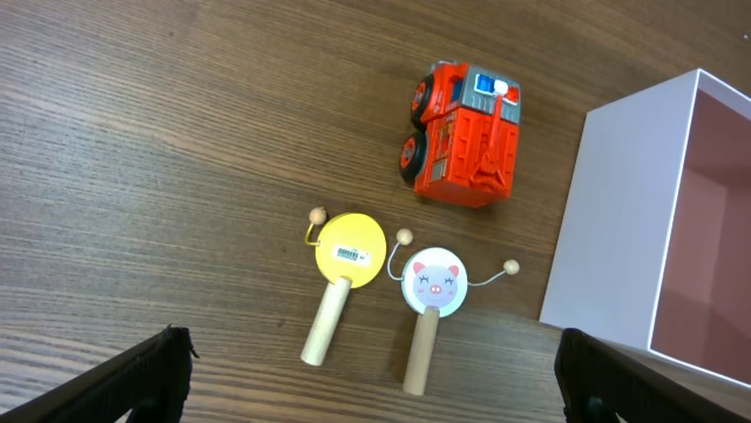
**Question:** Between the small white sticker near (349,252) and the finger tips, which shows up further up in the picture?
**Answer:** In the picture, the small white sticker near (349,252) appears further up.

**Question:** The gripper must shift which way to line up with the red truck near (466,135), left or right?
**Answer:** Right.

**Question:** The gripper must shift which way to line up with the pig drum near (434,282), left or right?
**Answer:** Right.

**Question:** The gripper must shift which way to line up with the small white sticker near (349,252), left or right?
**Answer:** Left.

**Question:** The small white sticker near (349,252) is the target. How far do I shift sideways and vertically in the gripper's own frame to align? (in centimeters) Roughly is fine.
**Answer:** It's 2 cm to the left and 6 cm down in the gripper's frame.

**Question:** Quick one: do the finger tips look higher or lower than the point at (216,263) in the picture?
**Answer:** In the picture, the finger tips appear lower than the point at (216,263).

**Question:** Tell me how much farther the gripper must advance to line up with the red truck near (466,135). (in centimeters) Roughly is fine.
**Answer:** 15 cm ahead.

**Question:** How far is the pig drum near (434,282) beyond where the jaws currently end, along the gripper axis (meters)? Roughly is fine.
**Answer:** Looks like 0.15 m.

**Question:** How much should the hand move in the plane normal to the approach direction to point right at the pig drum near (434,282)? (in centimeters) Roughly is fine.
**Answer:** Aligning the claw with the pig drum near (434,282) in the gripper's own frame takes 4 cm to the right and 9 cm down.

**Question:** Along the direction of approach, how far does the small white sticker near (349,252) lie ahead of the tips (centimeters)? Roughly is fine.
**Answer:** Approx. 14 cm.

